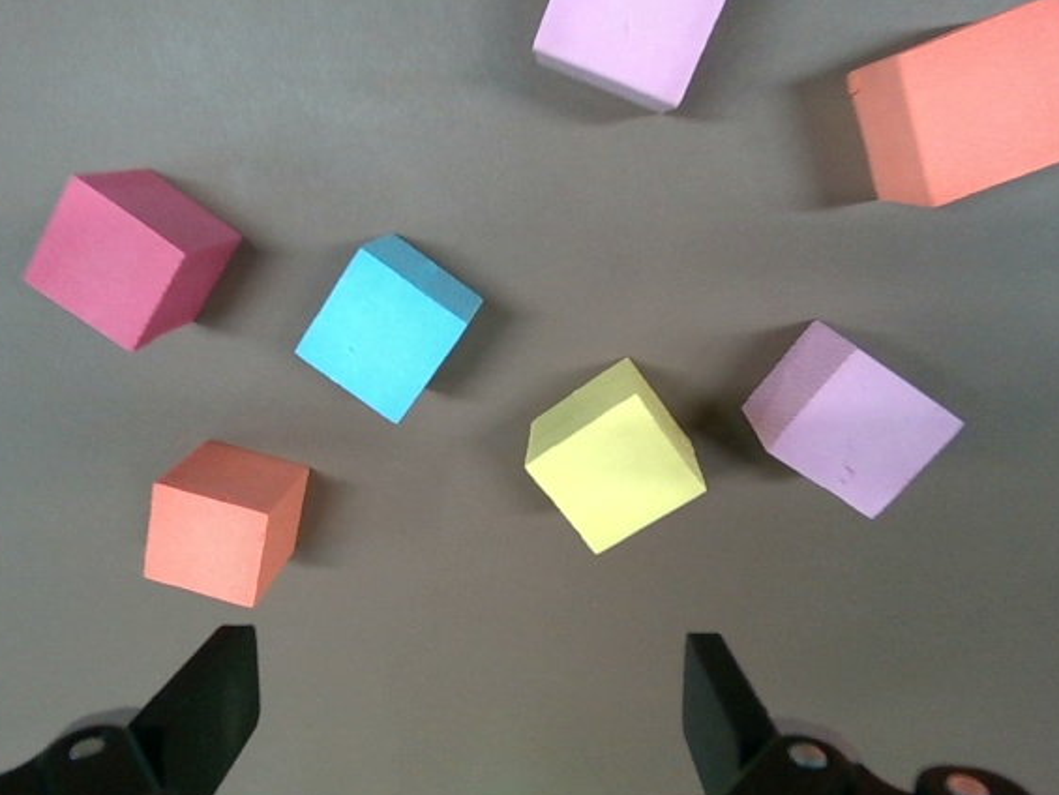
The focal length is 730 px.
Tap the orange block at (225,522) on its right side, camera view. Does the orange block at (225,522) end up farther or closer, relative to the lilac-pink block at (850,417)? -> farther
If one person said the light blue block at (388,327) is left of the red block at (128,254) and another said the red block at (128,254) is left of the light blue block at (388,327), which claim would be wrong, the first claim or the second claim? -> the first claim
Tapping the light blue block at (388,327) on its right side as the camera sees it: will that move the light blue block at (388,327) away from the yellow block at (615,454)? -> yes
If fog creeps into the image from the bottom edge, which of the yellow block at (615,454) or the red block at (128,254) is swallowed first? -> the yellow block
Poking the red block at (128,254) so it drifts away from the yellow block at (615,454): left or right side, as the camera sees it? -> right
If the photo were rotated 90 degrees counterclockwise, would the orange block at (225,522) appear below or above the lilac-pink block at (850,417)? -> below
